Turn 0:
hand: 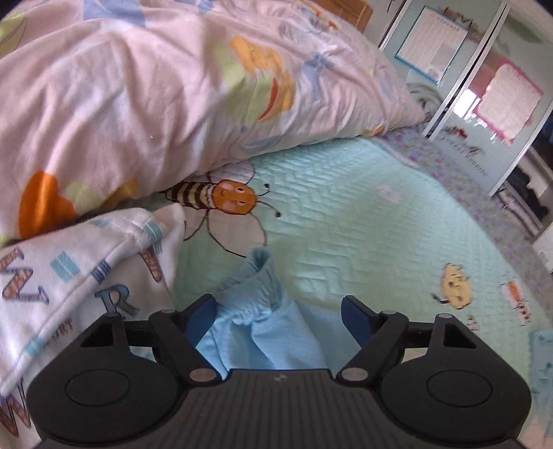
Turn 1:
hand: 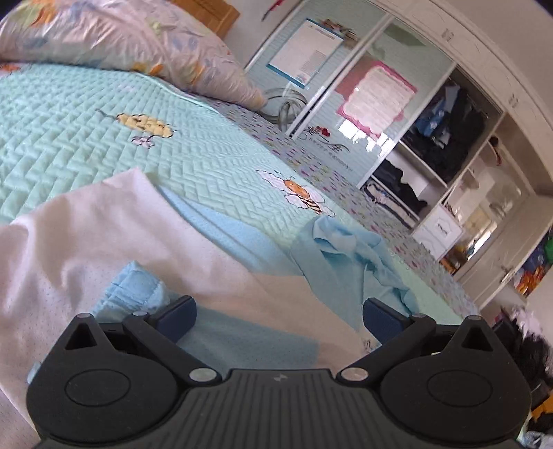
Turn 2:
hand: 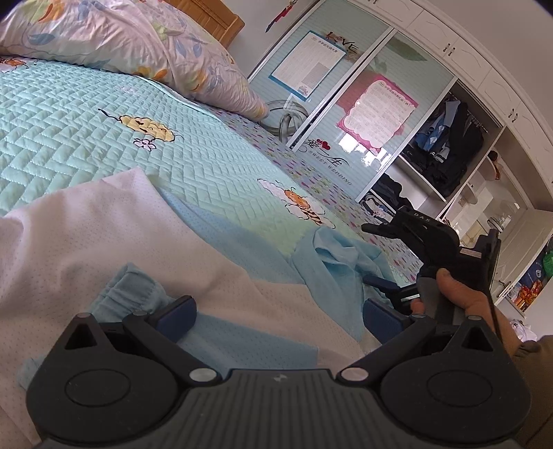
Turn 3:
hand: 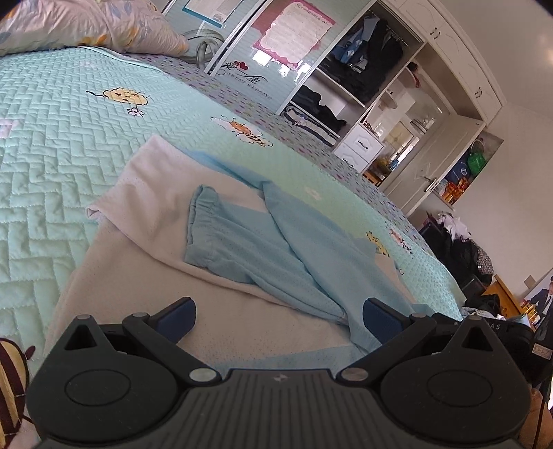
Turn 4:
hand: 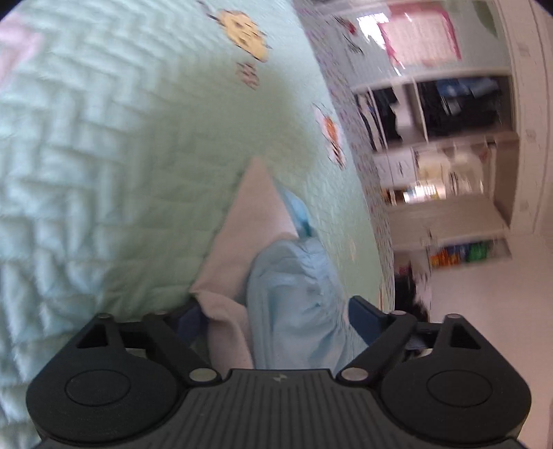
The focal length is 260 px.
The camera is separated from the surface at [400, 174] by 223.9 cm.
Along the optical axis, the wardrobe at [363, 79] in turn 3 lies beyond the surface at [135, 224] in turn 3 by 186.2 cm.
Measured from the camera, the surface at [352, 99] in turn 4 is 108.1 cm away.
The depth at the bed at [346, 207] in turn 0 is 31.4 cm.
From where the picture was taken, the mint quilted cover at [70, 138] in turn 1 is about 18.2 cm away.
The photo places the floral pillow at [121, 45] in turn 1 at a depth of 36.9 cm.
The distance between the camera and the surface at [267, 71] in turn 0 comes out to 18.7 cm.
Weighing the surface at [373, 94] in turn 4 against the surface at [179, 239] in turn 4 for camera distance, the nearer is the surface at [179, 239] in turn 4.
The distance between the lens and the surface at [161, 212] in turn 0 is 13.4 cm.
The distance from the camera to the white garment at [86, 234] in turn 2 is 11.8 cm.
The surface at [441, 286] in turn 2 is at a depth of 21.6 cm.
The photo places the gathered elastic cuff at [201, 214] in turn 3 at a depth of 22.4 cm.
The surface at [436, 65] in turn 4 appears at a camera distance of 143.0 cm.
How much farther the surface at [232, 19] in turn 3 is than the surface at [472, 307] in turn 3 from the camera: 89.1 cm.
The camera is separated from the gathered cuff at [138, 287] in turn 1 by 11.2 cm.
